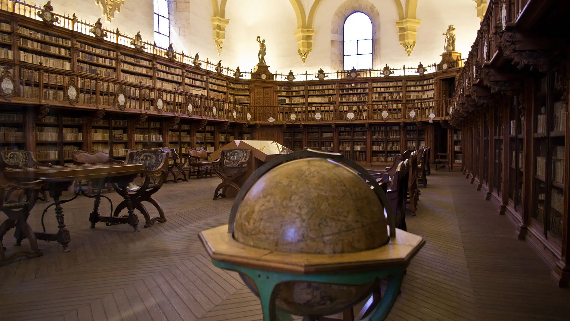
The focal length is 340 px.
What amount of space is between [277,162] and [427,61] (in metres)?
16.3

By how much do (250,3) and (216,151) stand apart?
12.5 metres

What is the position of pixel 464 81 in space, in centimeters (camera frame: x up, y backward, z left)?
(164, -699, -372)

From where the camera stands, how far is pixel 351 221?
103cm

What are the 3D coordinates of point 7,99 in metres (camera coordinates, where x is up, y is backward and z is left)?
(1.13, -6.20, 5.11)

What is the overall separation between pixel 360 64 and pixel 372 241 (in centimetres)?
1729

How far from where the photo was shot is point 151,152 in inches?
172

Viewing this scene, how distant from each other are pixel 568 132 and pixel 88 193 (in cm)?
748

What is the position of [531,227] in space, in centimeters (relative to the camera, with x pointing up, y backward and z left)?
(-67, -338, -247)

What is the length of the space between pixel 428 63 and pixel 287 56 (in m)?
6.80

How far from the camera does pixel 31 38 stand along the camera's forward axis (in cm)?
787

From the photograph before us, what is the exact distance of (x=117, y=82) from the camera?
8.61 metres

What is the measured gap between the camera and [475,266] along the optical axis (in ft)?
9.14

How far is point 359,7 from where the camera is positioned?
16922 millimetres

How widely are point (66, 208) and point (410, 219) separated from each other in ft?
17.3

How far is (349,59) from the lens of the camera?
56.7 feet

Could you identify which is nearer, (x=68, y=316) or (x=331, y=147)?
(x=68, y=316)

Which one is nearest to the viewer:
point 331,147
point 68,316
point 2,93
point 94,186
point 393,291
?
point 393,291

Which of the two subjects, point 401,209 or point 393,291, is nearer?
point 393,291

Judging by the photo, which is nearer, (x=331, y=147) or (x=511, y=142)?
(x=511, y=142)

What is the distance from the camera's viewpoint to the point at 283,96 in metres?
15.4

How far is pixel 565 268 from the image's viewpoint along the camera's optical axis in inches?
92.8

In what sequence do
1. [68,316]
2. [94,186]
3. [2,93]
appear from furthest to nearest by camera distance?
1. [2,93]
2. [94,186]
3. [68,316]
